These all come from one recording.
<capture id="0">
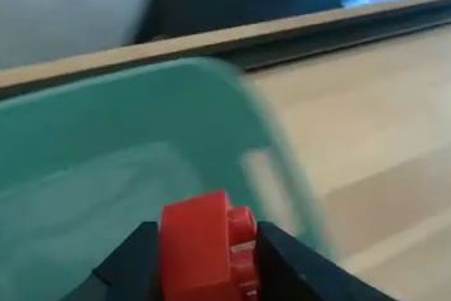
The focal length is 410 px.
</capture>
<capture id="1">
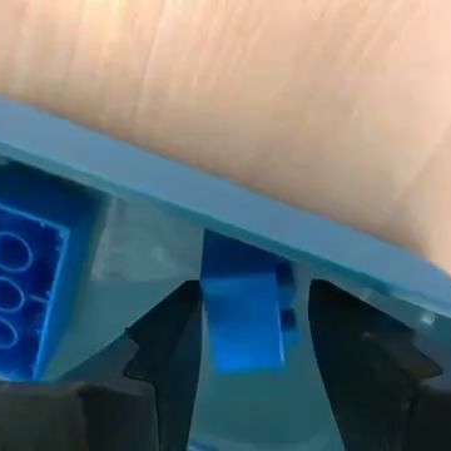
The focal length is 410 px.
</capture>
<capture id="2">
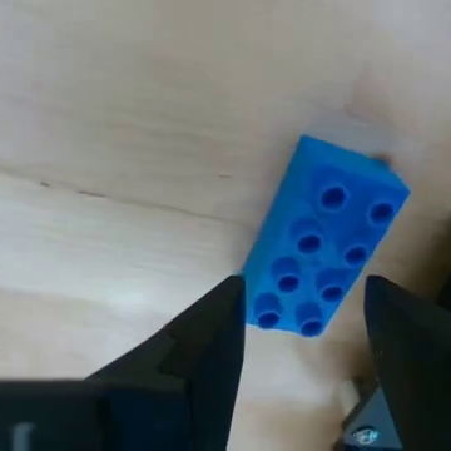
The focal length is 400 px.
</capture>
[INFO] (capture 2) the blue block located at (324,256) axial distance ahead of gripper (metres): 0.02
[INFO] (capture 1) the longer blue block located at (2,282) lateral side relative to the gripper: left
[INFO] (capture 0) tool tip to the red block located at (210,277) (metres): 0.02
